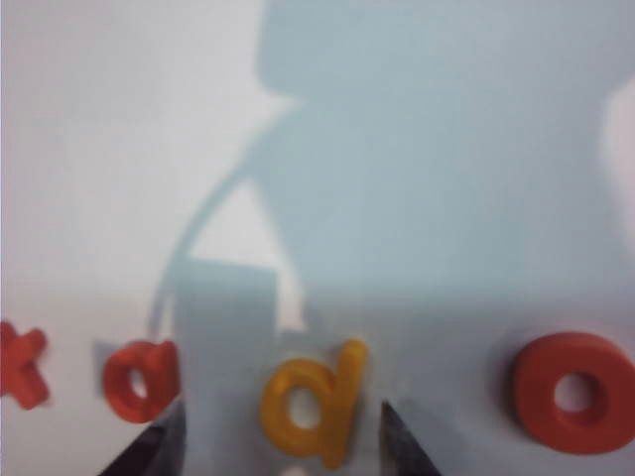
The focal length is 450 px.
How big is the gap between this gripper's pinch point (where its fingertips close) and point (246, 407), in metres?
0.03

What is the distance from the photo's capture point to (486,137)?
90 mm

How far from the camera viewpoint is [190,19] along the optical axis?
102 mm

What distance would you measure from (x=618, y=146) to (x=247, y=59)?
0.08m

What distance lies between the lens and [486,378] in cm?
9.9

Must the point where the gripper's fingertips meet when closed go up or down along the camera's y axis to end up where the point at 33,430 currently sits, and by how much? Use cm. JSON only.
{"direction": "down", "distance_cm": 2.3}

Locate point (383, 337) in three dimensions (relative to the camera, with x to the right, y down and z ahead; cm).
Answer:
(1.4, 2.3, 10.3)

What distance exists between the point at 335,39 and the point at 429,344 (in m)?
0.07

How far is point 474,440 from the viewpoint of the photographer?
102mm

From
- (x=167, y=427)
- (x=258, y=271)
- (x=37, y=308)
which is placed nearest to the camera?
(x=167, y=427)

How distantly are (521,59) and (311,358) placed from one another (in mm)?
78

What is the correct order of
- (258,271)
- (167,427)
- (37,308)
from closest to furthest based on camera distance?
(167,427) → (258,271) → (37,308)

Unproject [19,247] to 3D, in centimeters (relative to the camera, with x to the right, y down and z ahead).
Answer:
(-8.5, 0.3, 12.7)

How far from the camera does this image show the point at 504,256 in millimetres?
93

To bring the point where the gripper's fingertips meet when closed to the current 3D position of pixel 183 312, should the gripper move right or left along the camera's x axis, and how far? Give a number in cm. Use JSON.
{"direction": "left", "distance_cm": 2.7}

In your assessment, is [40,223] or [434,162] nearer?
[434,162]

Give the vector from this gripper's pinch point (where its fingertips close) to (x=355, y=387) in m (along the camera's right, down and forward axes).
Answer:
(0.016, -0.003, 0.008)

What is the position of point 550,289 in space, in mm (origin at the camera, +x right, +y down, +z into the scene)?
(46, 11, 92)

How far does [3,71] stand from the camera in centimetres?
11.8

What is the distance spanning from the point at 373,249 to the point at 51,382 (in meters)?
0.10

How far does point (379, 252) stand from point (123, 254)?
0.220 feet

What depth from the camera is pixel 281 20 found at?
0.316ft

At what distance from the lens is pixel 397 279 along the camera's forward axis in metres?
0.10

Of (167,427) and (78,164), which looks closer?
(167,427)

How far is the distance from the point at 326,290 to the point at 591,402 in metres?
0.06

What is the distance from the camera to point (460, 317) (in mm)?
98
